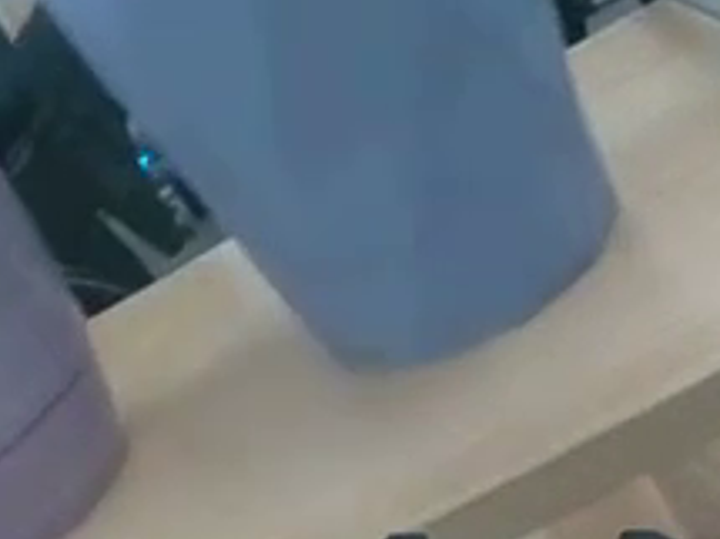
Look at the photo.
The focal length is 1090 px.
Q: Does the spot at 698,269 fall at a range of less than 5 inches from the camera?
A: No.
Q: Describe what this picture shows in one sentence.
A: A tilted, blurry close-up shows a blue, cup-like container and part of a purple one standing on a pale wooden surface, with dark clutter behind them.
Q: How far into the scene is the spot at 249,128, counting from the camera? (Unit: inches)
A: Roughly 7.7 inches.
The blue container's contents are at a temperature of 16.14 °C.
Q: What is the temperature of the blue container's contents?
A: 16.14 °C
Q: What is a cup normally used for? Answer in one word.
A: Drinking
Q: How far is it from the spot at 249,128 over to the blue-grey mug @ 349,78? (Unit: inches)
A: Roughly 0.8 inches.
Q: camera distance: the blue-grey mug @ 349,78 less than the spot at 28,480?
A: Yes.
